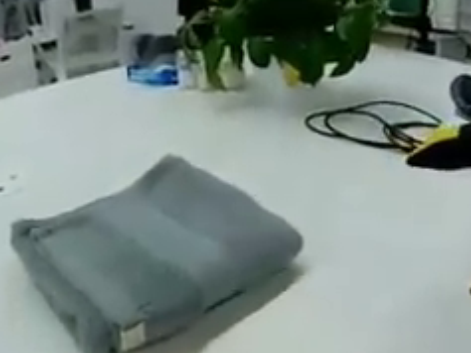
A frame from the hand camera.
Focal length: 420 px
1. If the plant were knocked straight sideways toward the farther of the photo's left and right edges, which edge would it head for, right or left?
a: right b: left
b
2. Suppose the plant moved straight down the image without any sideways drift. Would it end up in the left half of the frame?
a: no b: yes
a
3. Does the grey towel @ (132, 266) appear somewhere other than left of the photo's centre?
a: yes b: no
b
